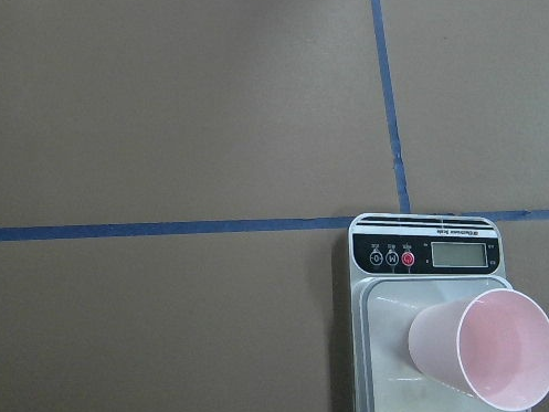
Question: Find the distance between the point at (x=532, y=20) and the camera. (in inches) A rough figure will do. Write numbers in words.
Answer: Twenty-two inches

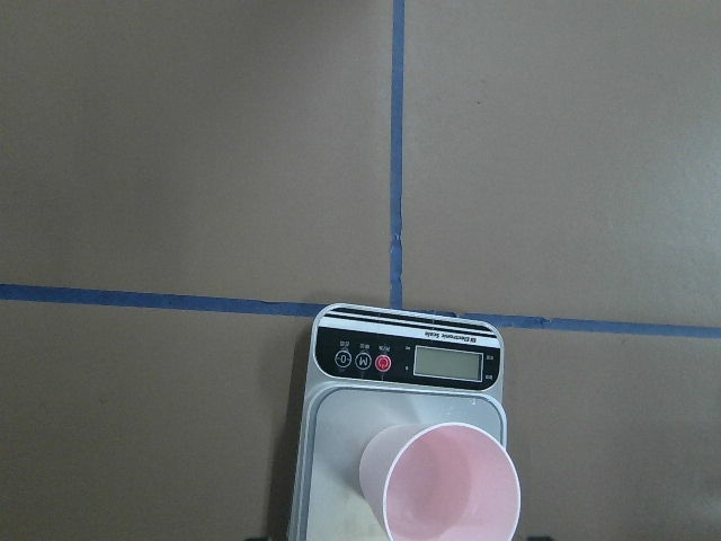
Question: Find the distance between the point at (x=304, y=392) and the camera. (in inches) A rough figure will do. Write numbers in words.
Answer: Fourteen inches

